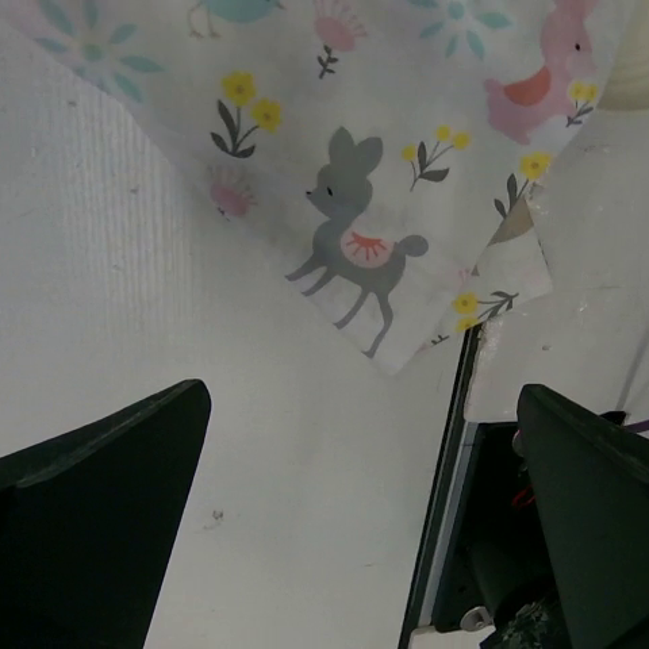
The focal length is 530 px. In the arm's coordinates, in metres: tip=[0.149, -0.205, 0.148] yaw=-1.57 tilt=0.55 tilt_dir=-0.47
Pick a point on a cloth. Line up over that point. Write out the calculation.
Cloth: at (377, 138)
Where the gripper would land: (303, 270)
Error right in the picture ≈ 0.037 m
Error up in the picture ≈ 0.061 m
Picture right, in the arm's axes = (cos(yaw), sin(yaw)) = (cos(-1.57), sin(-1.57)) = (0.001, -1.000)
Picture up, in the arm's axes = (-sin(yaw), cos(yaw)) = (1.000, 0.001)
Move = error right × picture right + error up × picture up = 0.037 × (0.001, -1.000) + 0.061 × (1.000, 0.001) = (0.061, -0.037) m
New position = tip + move = (0.149, -0.205) + (0.061, -0.037) = (0.210, -0.242) m
Distance to move = √(0.061² + (-0.037)²) = 0.071 m
Lined up already (within 0.02 m)? 0.071 ≥ 0.02, so no
